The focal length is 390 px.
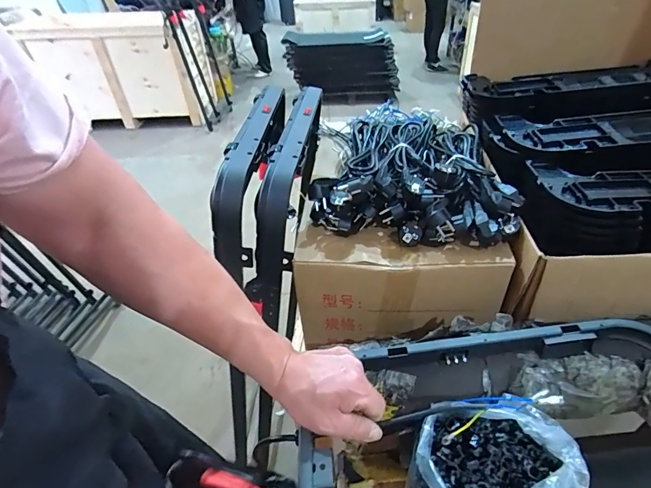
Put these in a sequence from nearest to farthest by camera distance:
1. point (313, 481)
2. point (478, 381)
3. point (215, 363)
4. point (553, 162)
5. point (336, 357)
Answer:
point (313, 481)
point (336, 357)
point (478, 381)
point (553, 162)
point (215, 363)

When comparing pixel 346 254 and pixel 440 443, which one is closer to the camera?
pixel 440 443

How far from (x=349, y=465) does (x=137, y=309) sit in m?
0.42

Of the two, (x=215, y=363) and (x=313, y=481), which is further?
(x=215, y=363)

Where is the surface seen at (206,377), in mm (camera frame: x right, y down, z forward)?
(-448, 510, 1528)

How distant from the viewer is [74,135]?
30.0cm

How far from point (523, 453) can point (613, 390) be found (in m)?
0.15

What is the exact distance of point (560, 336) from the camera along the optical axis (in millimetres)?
490

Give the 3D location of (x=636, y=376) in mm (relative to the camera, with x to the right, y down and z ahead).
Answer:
(404, 172, 471)

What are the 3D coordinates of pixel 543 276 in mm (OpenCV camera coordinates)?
(313, 47, 532)

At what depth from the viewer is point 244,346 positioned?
412 millimetres

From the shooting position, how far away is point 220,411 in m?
1.47

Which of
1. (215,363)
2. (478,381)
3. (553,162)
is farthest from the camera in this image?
(215,363)

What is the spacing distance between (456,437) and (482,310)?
0.697ft

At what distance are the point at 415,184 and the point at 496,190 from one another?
129 millimetres

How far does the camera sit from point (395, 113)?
96.1cm

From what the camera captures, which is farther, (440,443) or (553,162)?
(553,162)

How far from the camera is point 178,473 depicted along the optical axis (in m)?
0.51

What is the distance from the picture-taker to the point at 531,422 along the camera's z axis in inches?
17.84

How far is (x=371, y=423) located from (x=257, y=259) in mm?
304

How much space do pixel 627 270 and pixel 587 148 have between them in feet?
0.80

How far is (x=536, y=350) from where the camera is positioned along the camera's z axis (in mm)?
503

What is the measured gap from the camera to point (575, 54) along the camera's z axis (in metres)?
1.03
